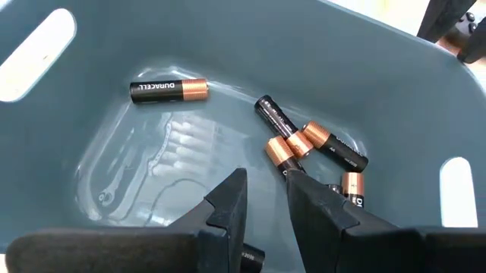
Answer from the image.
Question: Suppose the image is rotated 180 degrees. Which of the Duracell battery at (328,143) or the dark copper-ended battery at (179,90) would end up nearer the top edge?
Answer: The Duracell battery

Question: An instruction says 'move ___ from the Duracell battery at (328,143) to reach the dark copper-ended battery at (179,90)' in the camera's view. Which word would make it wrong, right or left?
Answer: Right

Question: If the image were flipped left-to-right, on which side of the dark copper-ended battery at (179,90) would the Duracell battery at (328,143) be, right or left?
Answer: Left

